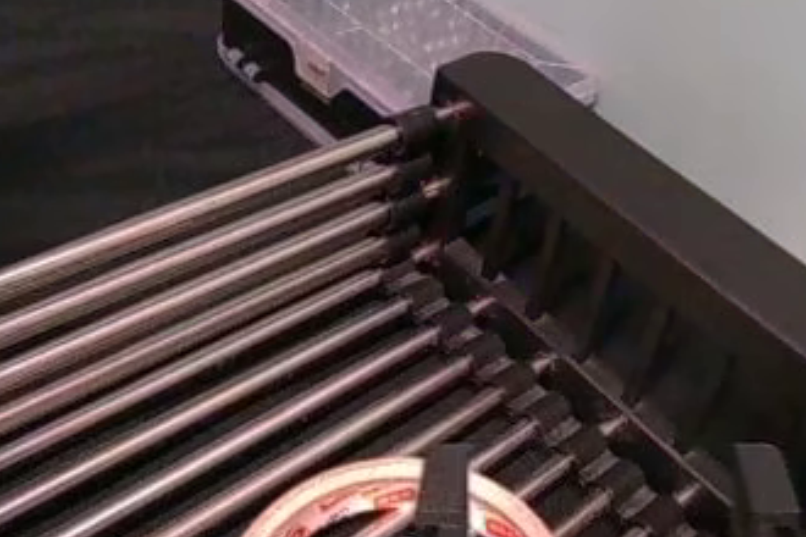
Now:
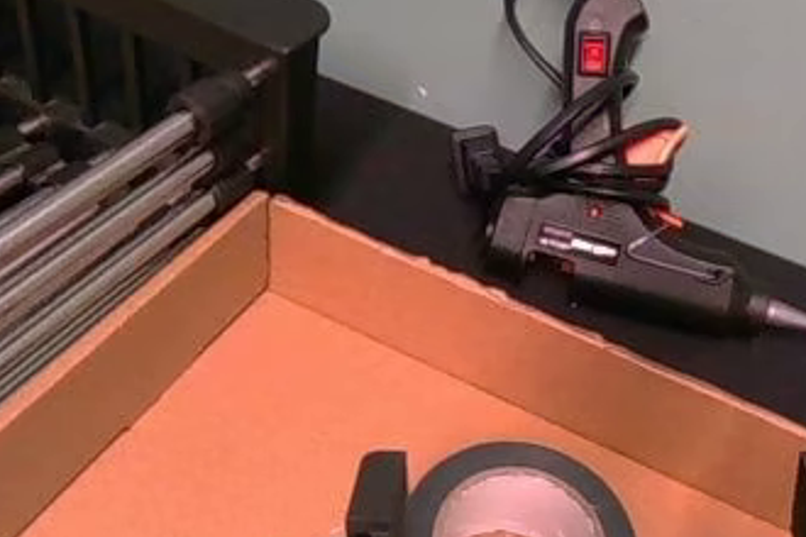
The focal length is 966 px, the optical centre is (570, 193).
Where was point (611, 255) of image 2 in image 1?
out of view
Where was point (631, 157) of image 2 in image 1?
out of view
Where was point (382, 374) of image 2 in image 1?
out of view
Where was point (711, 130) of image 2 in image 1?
out of view
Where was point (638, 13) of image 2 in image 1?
out of view
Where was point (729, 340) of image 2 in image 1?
out of view
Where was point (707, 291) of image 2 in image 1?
out of view
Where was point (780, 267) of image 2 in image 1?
out of view
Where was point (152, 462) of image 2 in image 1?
out of view
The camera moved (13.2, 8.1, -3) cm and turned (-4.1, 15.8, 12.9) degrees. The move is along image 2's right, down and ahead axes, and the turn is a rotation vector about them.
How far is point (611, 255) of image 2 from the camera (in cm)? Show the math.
Same point in image 1: out of view, so can't triangulate
Depth by eye ≈ 32.7 cm
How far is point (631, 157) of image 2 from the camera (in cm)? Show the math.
Same point in image 1: out of view, so can't triangulate
Depth by eye ≈ 32.7 cm
